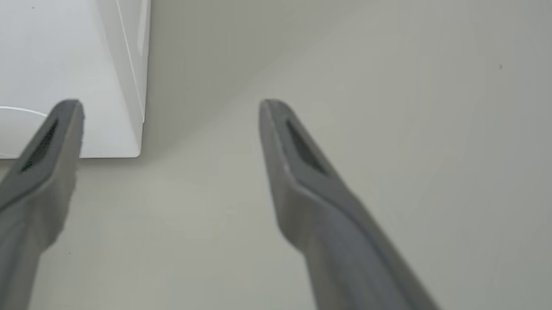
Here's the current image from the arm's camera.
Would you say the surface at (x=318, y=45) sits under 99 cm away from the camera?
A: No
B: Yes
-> B
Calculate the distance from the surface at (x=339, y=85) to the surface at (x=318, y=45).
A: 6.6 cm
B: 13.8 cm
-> A
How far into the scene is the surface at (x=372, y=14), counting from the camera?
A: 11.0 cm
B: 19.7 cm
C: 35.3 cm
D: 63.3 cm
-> D
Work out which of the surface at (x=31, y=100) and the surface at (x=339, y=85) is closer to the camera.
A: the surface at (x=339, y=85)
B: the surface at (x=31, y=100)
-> B
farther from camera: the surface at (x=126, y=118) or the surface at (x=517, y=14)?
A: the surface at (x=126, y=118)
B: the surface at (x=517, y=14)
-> B
